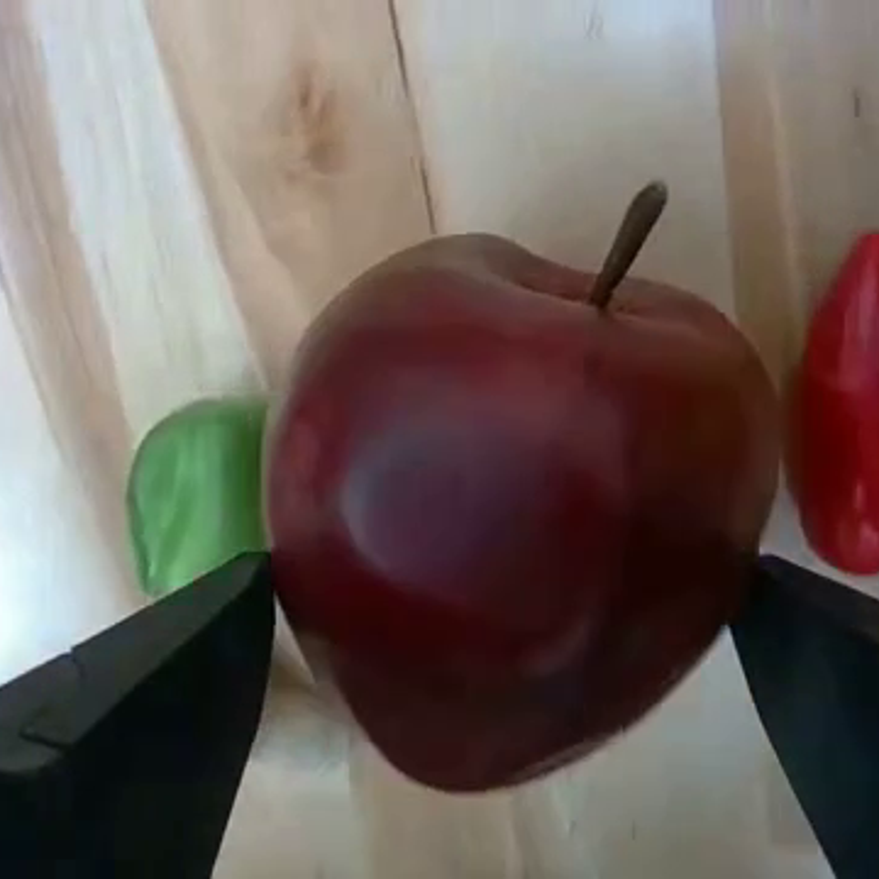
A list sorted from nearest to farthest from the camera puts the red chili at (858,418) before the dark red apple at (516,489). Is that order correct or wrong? wrong
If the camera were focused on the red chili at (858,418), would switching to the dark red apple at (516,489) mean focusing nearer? yes
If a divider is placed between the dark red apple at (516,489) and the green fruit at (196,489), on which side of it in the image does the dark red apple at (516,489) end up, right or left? right
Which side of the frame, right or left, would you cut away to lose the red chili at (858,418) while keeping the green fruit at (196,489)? right
